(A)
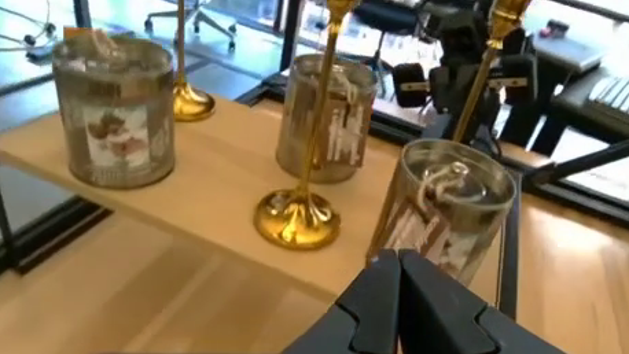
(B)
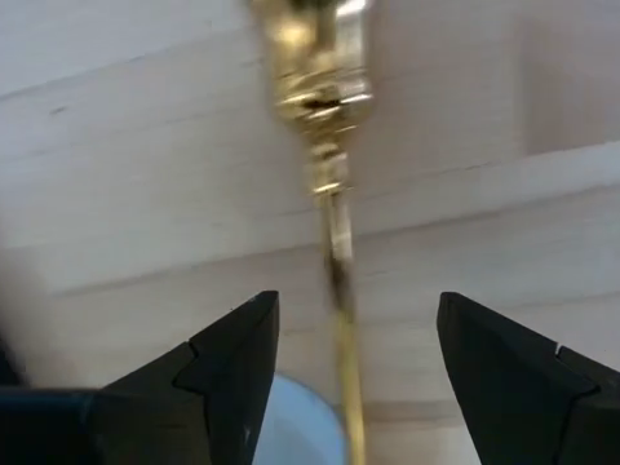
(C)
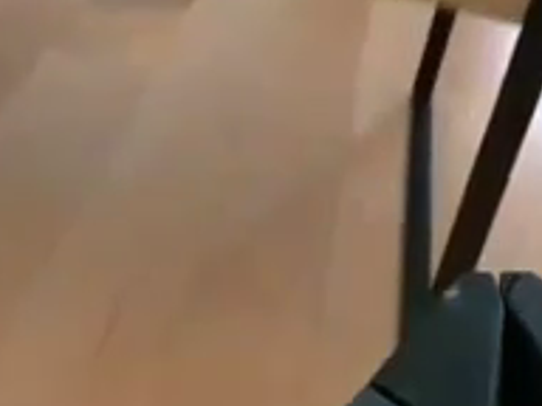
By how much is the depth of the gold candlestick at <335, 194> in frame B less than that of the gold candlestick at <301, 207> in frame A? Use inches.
8.5
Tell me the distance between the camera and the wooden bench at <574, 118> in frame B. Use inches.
4.1
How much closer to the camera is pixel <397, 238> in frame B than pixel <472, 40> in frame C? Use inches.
15.7
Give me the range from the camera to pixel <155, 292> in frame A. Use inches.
17.6
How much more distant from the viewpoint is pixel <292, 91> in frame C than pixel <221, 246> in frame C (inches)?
3.7
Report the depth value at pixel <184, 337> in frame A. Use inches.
16.3
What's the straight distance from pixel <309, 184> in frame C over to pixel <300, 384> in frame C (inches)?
4.2
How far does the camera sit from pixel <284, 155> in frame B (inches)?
4.6
